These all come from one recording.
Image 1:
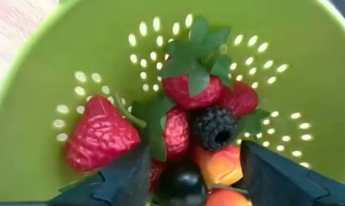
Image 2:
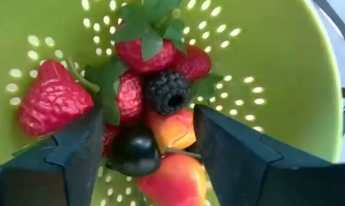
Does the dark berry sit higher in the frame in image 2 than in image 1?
yes
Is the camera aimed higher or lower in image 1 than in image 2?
higher
